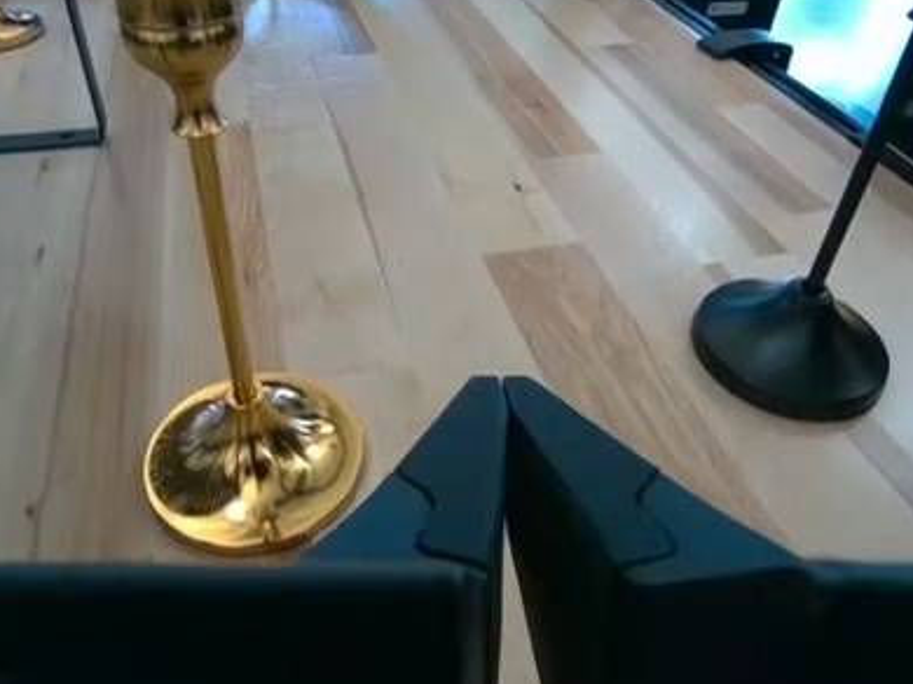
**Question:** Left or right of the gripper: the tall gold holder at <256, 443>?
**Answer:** left

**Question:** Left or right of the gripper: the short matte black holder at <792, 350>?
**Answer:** right

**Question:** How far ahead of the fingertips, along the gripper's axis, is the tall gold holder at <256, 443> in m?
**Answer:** 0.106

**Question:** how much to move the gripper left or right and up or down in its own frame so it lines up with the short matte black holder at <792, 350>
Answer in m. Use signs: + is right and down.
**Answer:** (0.122, 0.063)

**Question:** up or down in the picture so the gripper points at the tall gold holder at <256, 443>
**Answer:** down

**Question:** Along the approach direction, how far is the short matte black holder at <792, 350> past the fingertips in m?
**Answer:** 0.160

